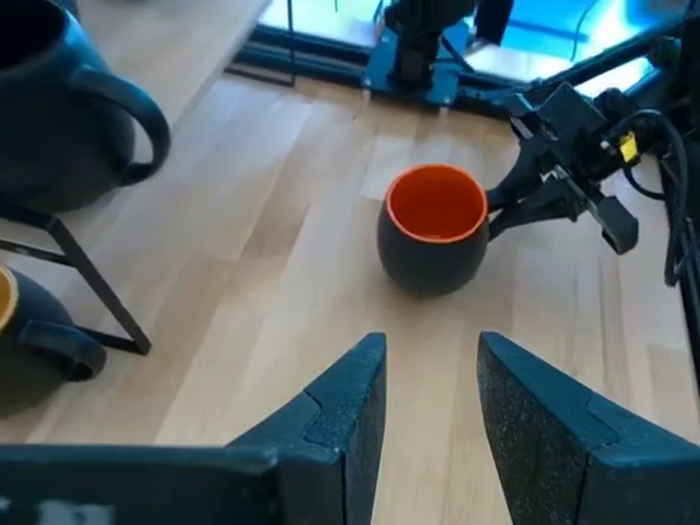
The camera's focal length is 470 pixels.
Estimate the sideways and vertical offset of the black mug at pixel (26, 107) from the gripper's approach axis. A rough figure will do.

It's 8 in left and 2 in up.

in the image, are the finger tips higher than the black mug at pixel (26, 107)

No.

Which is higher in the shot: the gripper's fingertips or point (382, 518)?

The gripper's fingertips are higher in the shot.

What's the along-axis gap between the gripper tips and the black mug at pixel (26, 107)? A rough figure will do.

Still 6 in.

